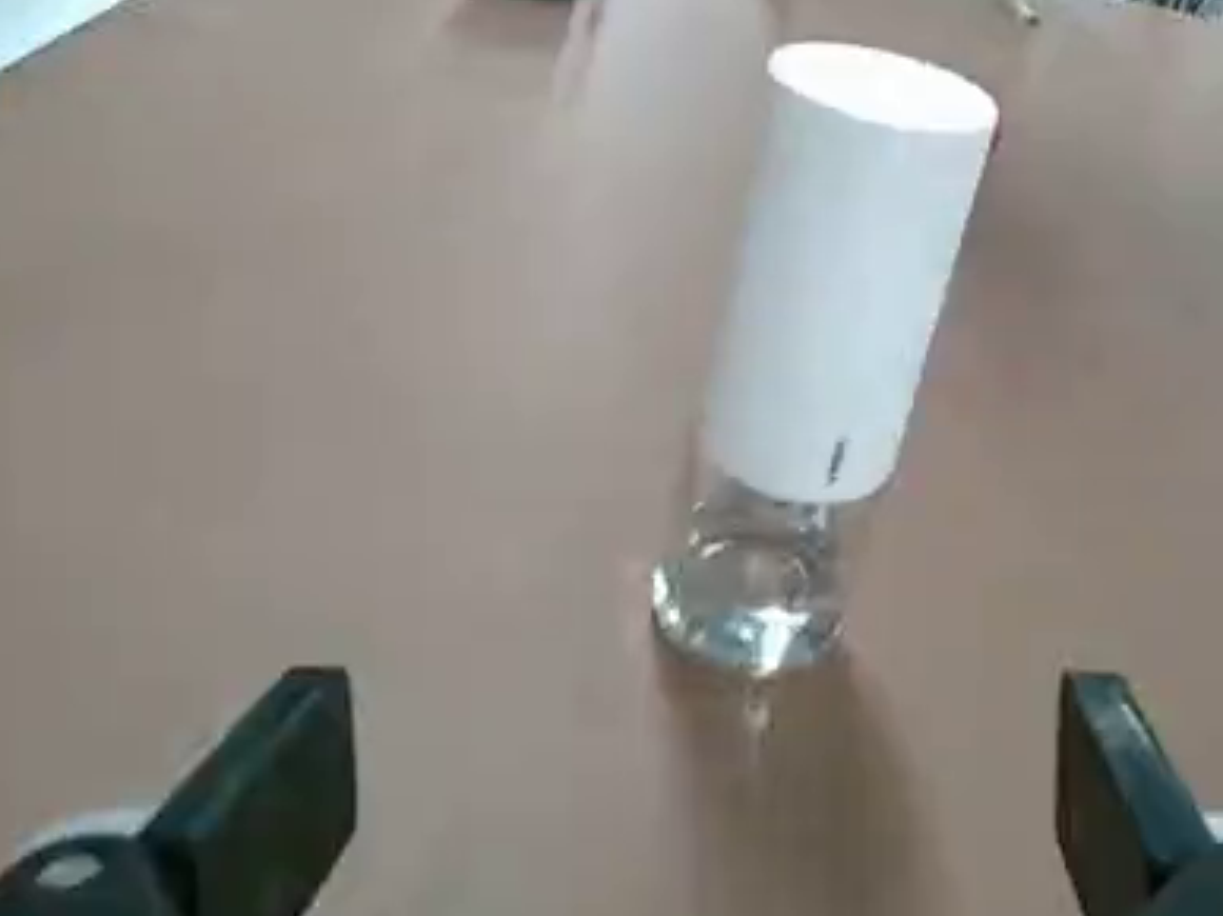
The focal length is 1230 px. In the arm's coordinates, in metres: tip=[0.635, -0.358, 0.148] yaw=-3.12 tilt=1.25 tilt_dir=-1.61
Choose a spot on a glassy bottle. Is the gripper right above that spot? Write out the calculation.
Glassy bottle: pixel (753, 585)
Spot straight below the gripper: below the image
Gap right in the image: about 0.021 m
Gap up in the image: about 0.166 m
Image right, in the arm's axes = (cos(yaw), sin(yaw)) = (cos(-3.12), sin(-3.12)) = (-1.000, -0.022)
Image up, in the arm's axes = (-sin(yaw), cos(yaw)) = (0.022, -1.000)
Move = gap right * image right + gap up * image up = 0.021 * (-1.000, -0.022) + 0.166 * (0.022, -1.000) = (-0.017, -0.166) m
Target = tip + move = (0.635, -0.358) + (-0.017, -0.166) = (0.618, -0.524) m
Length of the move = sqrt((-0.017)^2 + (-0.166)^2) = 0.167 m
Lined up (within 0.02 m)? 0.167 >= 0.02, so no
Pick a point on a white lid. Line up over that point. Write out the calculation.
White lid: pixel (845, 279)
Spot straight below the gripper: below the image
Gap right in the image: about 0.026 m
Gap up in the image: about 0.164 m
Image right, in the arm's axes = (cos(yaw), sin(yaw)) = (cos(-3.12), sin(-3.12)) = (-1.000, -0.022)
Image up, in the arm's axes = (-sin(yaw), cos(yaw)) = (0.022, -1.000)
Move = gap right * image right + gap up * image up = 0.026 * (-1.000, -0.022) + 0.164 * (0.022, -1.000) = (-0.022, -0.165) m
Target = tip + move = (0.635, -0.358) + (-0.022, -0.165) = (0.613, -0.523) m
Length of the move = sqrt((-0.022)^2 + (-0.165)^2) = 0.166 m
Already lined up (within 0.02 m)? 0.166 >= 0.02, so no
